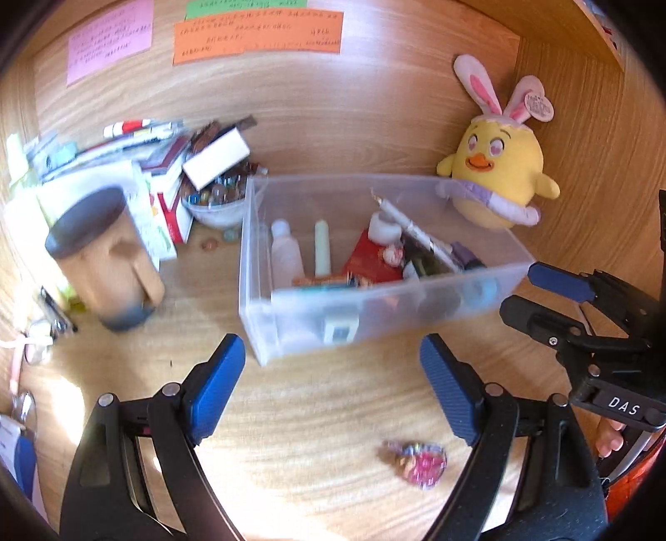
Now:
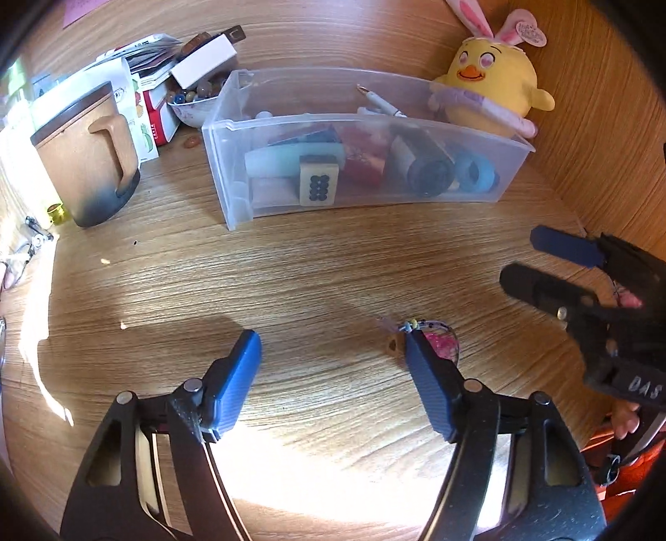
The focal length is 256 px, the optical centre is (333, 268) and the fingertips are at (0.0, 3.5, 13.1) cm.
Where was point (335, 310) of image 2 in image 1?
[355, 438]
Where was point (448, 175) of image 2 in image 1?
[455, 300]
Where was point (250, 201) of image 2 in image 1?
[279, 340]
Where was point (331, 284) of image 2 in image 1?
[352, 417]
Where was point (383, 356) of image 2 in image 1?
[390, 470]
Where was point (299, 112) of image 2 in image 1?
[316, 220]
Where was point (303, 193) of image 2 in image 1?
[327, 338]
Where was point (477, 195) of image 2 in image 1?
[480, 309]
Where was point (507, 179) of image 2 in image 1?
[509, 290]
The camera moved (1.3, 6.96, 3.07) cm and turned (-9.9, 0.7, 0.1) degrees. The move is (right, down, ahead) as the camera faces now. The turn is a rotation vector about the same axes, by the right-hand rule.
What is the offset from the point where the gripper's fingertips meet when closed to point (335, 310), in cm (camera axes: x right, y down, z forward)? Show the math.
In image 1: (355, 438)
Lens distortion: too large to triangulate
Estimated depth ≈ 14.0 cm
Right of the camera = (x - centre x) × depth / focal length = (335 - 333) × 14.0 / 256 = 0.1 cm
Down from the camera = (y - centre y) × depth / focal length = (310 - 268) × 14.0 / 256 = 2.3 cm
Offset = (right, down, depth) - fingertips = (0.1, 2.3, 14.0) - (0.0, 3.5, 13.1) = (0.1, -1.2, 0.9) cm
Between the fingers? maybe
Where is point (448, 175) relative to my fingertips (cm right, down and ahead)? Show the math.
In image 1: (455, 300)
Lens distortion: too large to triangulate
Estimated depth ≈ 17.7 cm
Right of the camera ≈ 9.1 cm
Down from the camera ≈ -7.3 cm
Offset = (right, down, depth) - fingertips = (9.1, -7.3, 17.7) - (0.0, 3.5, 13.1) = (9.1, -10.8, 4.6) cm
Between the fingers? no
